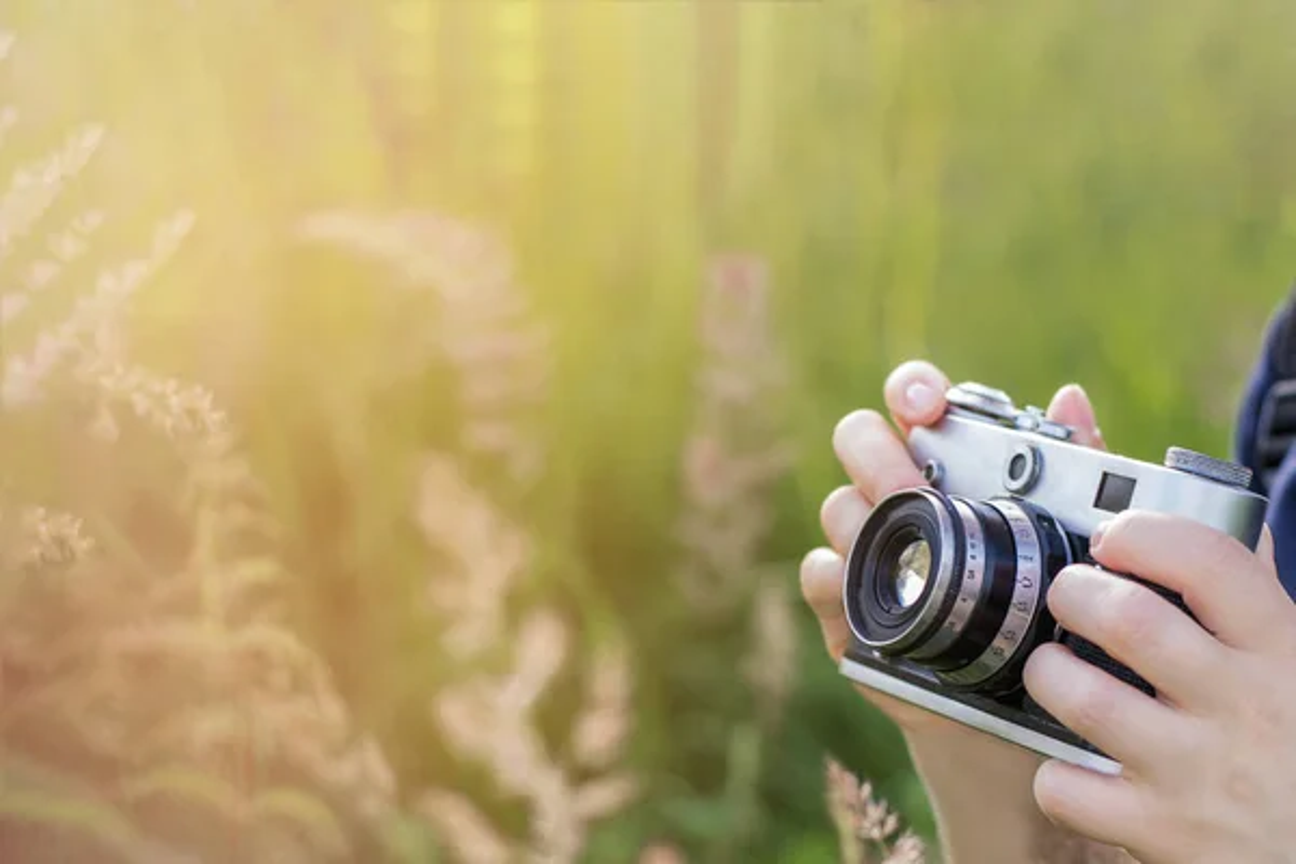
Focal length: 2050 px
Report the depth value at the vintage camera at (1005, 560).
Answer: ~614 mm
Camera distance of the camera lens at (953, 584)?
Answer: ~607 mm
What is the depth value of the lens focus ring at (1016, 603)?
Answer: ~616 mm
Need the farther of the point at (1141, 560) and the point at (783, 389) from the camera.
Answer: the point at (783, 389)
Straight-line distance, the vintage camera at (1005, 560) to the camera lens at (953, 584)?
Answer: ~19 mm
